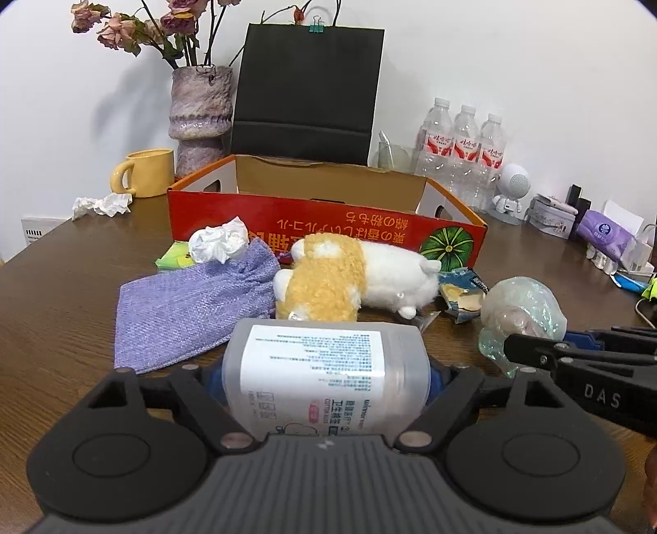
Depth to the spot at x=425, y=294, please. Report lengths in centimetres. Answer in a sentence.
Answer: In this image, the depth of the spot at x=425, y=294 is roughly 23.3 centimetres.
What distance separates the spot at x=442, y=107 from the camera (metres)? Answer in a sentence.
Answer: In camera coordinates, the spot at x=442, y=107 has a depth of 0.525 metres.
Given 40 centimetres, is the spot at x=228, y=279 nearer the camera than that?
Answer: Yes
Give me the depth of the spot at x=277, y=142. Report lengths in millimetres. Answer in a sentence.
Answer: Seen from the camera, the spot at x=277, y=142 lies at a depth of 517 millimetres.
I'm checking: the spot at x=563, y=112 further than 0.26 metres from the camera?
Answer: Yes
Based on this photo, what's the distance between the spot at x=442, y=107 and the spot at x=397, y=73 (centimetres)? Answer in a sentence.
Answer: A straight line from the spot at x=442, y=107 to the spot at x=397, y=73 would be 11.9 centimetres long.
